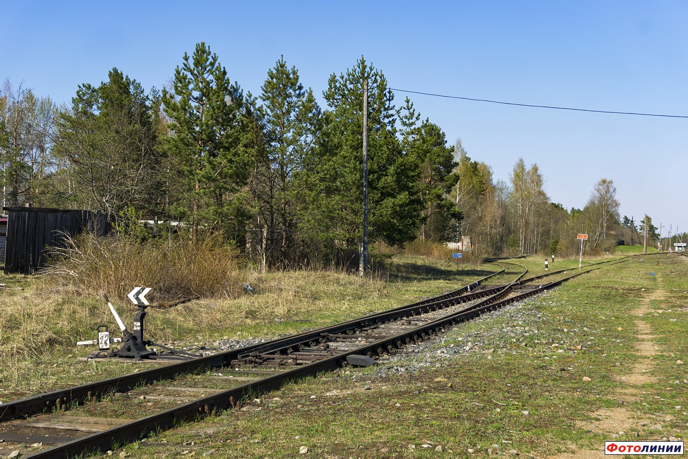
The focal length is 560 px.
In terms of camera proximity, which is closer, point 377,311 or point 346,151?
point 377,311

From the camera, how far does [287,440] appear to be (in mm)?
5062

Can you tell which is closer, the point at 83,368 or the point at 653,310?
the point at 83,368

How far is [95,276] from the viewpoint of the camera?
13531mm

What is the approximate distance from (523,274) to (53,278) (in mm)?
26122

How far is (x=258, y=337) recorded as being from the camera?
37.3 feet

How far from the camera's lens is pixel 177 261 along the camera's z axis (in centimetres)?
1511

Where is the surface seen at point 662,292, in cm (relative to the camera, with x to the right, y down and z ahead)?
(1216, 239, 2120)

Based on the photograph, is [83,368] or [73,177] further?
[73,177]

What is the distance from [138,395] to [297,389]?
6.37 feet

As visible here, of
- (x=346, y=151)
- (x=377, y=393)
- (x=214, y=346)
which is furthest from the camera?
(x=346, y=151)

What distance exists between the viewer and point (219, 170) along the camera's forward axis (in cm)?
2391

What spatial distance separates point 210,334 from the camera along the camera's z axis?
38.3ft

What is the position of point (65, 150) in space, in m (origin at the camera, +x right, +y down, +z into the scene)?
(-12.33, -3.51, 24.62)

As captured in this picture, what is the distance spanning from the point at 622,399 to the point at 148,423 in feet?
17.1

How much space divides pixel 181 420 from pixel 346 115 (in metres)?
23.8

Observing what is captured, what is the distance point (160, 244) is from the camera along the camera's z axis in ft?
52.6

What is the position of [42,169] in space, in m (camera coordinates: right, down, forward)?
(-24.18, -4.84, 44.50)

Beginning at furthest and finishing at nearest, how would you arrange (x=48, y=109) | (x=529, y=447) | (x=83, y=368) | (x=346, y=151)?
(x=48, y=109) > (x=346, y=151) > (x=83, y=368) > (x=529, y=447)

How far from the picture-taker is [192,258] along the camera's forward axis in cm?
1550

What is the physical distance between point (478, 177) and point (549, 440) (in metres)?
69.2

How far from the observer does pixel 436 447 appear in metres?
4.80

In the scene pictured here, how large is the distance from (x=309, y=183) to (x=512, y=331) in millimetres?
15141
